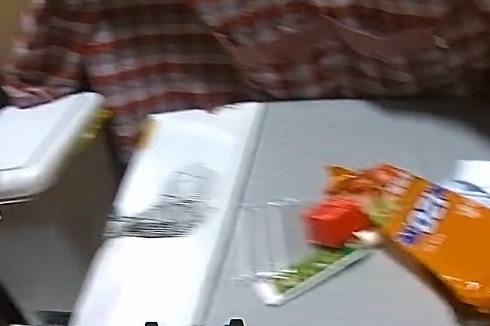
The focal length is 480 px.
Question: Does nudging the orange snack wrapper at pixel [481, 250] on its right side, as the camera sees it, move it farther or closer, relative to the red wrapper at pixel [333, 219]?
a. farther b. closer
Answer: b.

Question: The orange snack wrapper at pixel [481, 250] lands on which side, left or right, if the image is flipped side-to-side?
a. left b. right
Answer: a.

